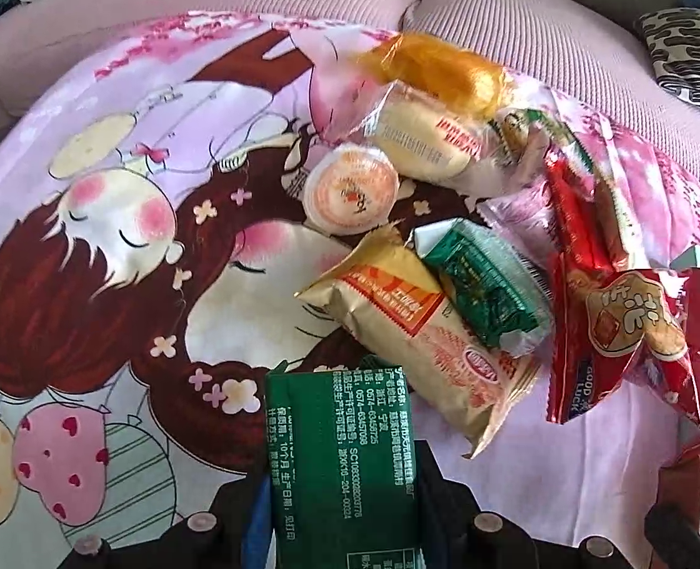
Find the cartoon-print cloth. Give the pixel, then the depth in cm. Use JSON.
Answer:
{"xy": [91, 249], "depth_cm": 17.8}

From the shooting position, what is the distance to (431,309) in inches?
5.67

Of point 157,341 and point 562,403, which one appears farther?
point 157,341

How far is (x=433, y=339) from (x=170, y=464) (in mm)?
120

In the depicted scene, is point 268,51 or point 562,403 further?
point 268,51

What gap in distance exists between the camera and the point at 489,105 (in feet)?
0.73

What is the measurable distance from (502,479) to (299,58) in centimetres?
31.2

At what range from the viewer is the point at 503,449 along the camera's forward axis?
15.2 centimetres

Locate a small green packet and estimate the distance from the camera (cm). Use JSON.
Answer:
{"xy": [492, 286], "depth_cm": 14.4}

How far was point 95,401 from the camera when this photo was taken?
144 millimetres

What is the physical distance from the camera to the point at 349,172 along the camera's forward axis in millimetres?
179

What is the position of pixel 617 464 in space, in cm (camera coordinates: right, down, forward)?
(14.3, 8.7, 14.9)

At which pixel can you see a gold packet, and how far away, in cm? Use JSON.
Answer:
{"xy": [404, 311], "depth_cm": 14.1}

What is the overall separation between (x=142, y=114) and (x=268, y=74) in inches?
3.68

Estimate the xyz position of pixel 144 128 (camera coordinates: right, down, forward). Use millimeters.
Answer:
(-133, -110, 215)

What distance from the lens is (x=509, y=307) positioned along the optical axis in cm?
13.9

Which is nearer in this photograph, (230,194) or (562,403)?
(562,403)

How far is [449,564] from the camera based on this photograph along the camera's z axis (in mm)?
59

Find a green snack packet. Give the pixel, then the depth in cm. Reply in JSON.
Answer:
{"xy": [345, 479], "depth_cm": 8.8}

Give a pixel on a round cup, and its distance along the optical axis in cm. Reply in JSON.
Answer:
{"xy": [352, 191], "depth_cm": 18.5}

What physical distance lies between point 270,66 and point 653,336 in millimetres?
289

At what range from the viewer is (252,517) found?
7.0 centimetres
